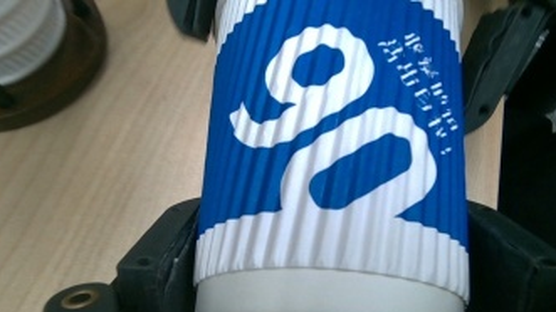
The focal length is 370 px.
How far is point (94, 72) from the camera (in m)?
0.192
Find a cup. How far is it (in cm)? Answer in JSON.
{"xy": [333, 249], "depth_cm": 5.7}
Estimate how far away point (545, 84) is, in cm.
39.7
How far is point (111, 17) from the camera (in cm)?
21.0
